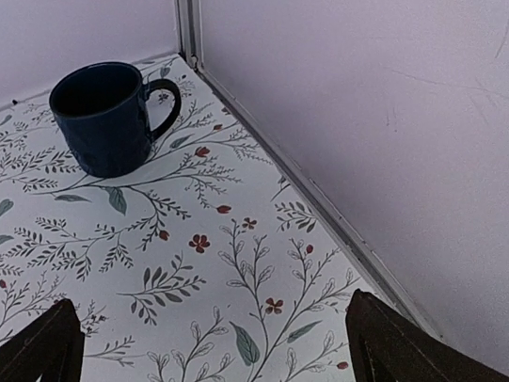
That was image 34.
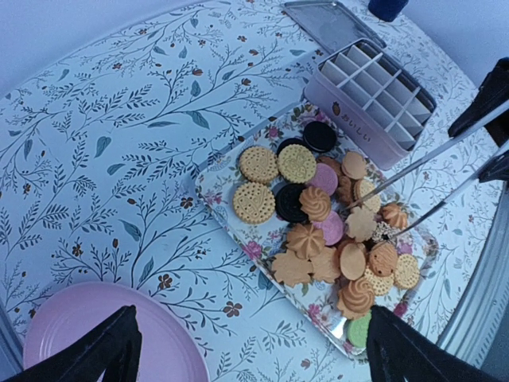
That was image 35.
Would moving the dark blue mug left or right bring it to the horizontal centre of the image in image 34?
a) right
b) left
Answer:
a
